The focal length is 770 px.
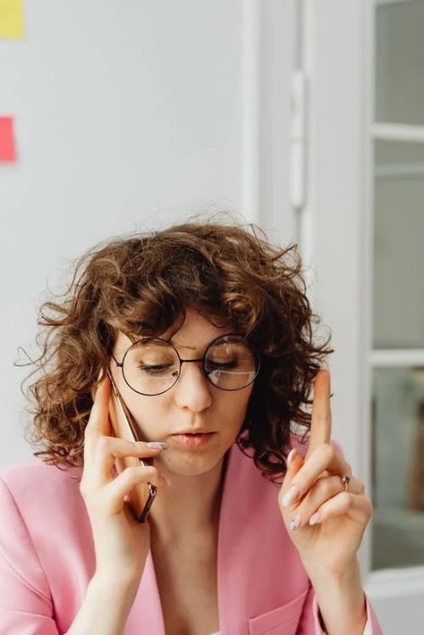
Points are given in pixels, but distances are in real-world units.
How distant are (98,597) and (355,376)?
2.61 ft

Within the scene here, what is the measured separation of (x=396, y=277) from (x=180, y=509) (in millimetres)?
822

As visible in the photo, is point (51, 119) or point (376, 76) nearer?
point (51, 119)

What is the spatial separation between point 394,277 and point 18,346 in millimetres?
815

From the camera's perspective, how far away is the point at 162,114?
1.40 meters

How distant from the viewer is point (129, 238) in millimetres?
1106

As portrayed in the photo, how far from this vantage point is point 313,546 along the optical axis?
3.38 feet

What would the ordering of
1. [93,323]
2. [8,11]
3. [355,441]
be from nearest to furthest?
1. [93,323]
2. [8,11]
3. [355,441]

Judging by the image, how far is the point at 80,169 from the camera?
1353mm

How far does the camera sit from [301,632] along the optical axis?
1135mm

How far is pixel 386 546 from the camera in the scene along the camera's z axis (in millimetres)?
1714

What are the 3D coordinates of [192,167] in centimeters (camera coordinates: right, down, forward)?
(-4, -27, 142)

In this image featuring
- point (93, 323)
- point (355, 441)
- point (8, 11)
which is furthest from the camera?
point (355, 441)

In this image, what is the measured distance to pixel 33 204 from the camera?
133cm

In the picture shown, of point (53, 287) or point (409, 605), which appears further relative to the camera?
point (409, 605)

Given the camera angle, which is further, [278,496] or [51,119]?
[51,119]

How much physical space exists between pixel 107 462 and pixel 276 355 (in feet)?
0.86

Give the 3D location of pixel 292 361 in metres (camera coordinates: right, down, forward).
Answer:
(0.11, 0.06, 1.07)

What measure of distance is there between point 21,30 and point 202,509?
840 mm

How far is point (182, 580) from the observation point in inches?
42.3

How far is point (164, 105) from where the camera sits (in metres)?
1.40

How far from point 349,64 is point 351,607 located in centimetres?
100

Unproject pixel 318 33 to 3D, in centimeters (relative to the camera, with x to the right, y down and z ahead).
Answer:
(20, -54, 148)
